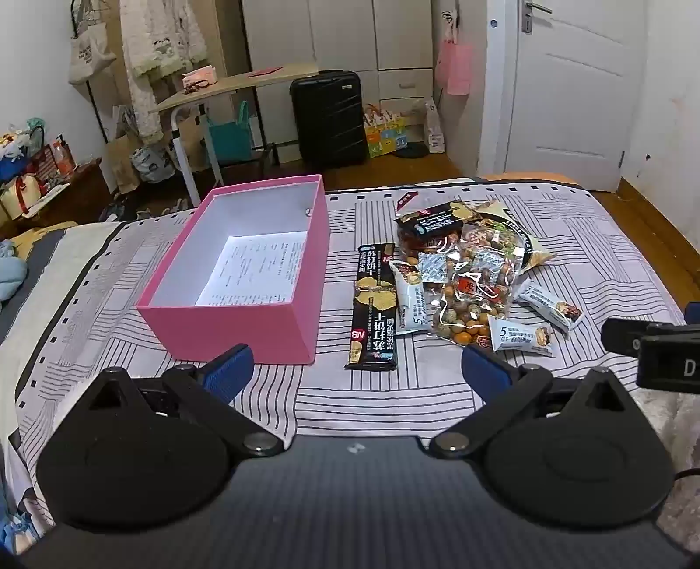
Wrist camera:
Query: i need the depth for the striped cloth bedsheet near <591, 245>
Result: about 0.461m
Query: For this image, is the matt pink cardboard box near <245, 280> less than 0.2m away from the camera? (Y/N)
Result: N
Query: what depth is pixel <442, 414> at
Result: about 0.306m
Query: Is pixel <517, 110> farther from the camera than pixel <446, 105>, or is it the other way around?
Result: pixel <446, 105>
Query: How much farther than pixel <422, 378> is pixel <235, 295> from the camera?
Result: about 0.129m
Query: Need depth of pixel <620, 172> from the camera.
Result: about 1.359m
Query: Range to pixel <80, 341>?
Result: about 0.408m
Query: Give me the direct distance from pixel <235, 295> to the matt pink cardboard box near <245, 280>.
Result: about 0.033m
